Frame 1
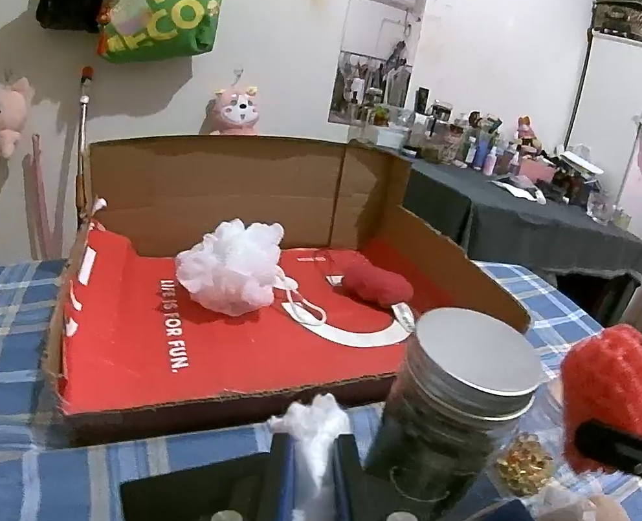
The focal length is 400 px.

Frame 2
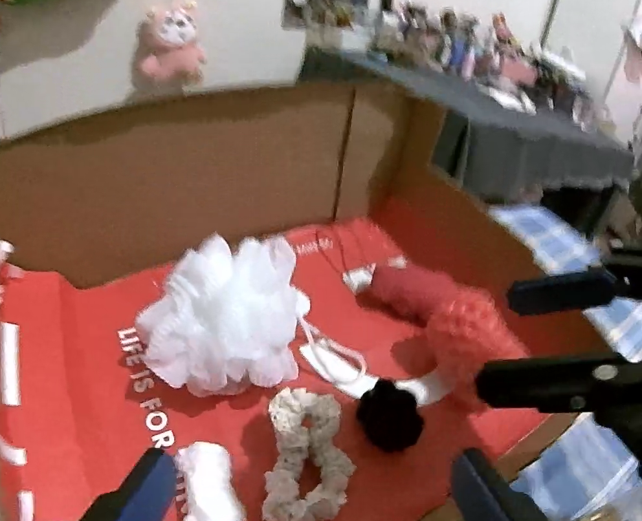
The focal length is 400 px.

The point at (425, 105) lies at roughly 33 centimetres from the camera.
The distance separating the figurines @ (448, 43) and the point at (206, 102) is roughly 126 centimetres.
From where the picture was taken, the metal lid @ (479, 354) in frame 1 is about 14 centimetres away.
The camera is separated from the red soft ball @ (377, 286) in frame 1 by 40 centimetres.
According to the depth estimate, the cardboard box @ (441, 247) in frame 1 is 41 centimetres from the camera.
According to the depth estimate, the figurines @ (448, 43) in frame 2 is 119 centimetres from the camera.
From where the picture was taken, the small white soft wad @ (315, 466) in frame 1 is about 10 centimetres away.
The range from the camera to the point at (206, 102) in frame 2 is 25 centimetres.
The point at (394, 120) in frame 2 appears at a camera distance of 34 centimetres.
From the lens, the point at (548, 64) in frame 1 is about 154 centimetres away.
